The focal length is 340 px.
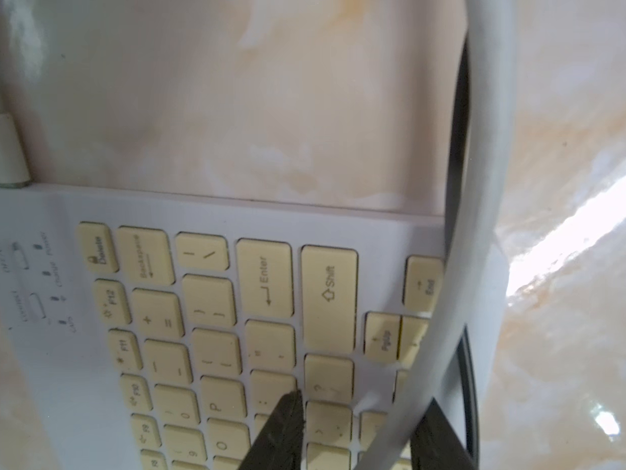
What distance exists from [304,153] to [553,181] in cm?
5.6

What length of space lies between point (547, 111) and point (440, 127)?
0.022 m

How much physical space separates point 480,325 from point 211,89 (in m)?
0.085

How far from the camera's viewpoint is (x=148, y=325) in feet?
0.355

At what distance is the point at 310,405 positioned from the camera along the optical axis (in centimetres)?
10.5

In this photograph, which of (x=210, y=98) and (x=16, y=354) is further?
(x=16, y=354)

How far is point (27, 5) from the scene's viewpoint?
83mm

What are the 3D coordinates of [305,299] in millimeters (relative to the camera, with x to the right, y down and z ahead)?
(-1, 16, 92)

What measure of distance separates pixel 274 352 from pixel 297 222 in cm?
3.9

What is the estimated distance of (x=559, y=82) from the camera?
0.062m

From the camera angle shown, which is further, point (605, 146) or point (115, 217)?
point (115, 217)

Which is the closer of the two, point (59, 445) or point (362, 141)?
point (362, 141)

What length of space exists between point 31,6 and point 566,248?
0.439 feet

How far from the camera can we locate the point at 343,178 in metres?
0.080

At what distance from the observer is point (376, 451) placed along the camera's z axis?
8.7 centimetres

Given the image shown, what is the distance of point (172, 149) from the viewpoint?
0.288 ft

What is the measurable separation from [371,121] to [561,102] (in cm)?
3.9

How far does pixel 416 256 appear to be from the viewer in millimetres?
80

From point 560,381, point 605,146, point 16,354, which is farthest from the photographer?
point 16,354

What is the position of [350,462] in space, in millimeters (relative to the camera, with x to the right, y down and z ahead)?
(13, 69, 110)

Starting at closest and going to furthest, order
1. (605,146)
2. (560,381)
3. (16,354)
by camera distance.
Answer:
(605,146), (560,381), (16,354)

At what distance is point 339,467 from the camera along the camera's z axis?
0.368 ft

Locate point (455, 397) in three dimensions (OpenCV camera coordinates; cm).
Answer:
(3.9, 4.1, 8.9)
